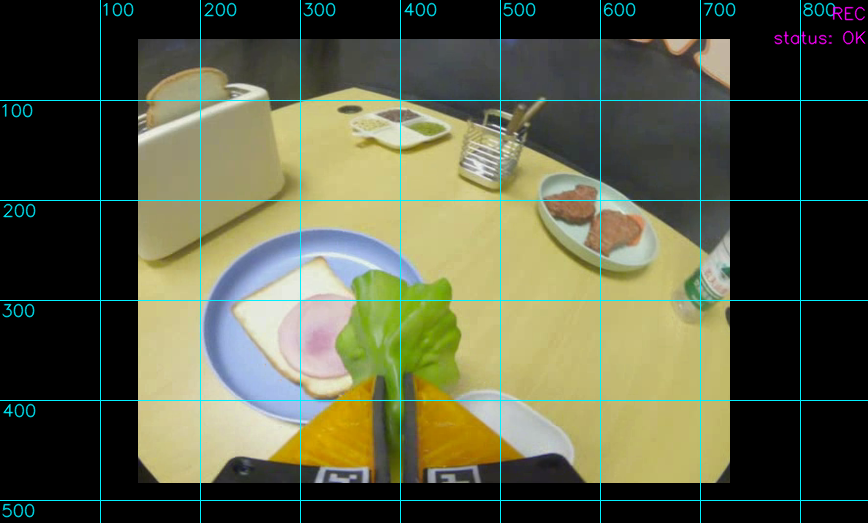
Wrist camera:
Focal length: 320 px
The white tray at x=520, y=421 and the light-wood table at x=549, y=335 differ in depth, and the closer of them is the white tray.
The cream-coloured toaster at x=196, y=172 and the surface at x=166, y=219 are 6.9 cm apart.
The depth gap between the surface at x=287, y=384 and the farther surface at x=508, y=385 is 4.7 cm.
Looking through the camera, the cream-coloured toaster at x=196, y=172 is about 25.9 cm away.
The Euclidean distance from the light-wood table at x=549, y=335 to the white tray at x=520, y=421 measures 11.1 cm.
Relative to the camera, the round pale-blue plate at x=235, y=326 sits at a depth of 24.8 cm.
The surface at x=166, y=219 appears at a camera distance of 25.9 cm.
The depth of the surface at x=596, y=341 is 31.2 cm.
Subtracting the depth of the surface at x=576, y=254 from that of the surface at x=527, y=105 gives 23.9 cm.
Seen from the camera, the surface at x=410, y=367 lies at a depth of 15.0 cm.
